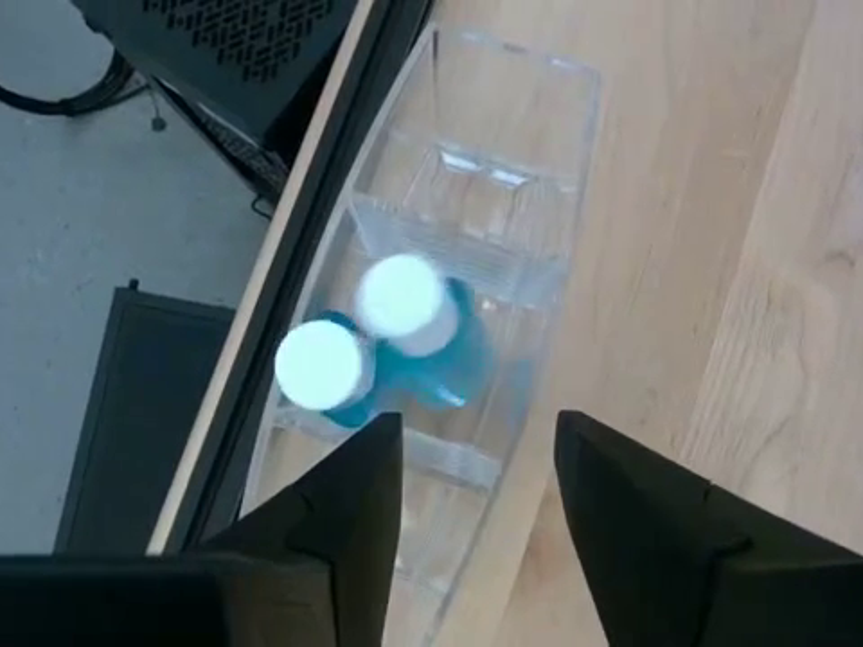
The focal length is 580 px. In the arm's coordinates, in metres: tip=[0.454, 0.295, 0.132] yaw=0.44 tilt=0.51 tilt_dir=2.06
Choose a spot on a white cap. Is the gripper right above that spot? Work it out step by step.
White cap: pixel (421, 324)
Where the gripper would land: (456, 426)
Error right in the picture ≈ -0.011 m
Error up in the picture ≈ 0.025 m
Picture right, in the arm's axes = (cos(yaw), sin(yaw)) = (cos(0.44), sin(0.44)) = (0.905, 0.426)
Picture up, in the arm's axes = (-sin(yaw), cos(yaw)) = (-0.426, 0.905)
Move = error right × picture right + error up × picture up = -0.011 × (0.905, 0.426) + 0.025 × (-0.426, 0.905) = (-0.021, 0.018) m
New position = tip + move = (0.454, 0.295) + (-0.021, 0.018) = (0.433, 0.313) m
Length of the move = √((-0.021)² + 0.018²) = 0.028 m
Lined up (within 0.02 m)? 0.028 ≥ 0.02, so no
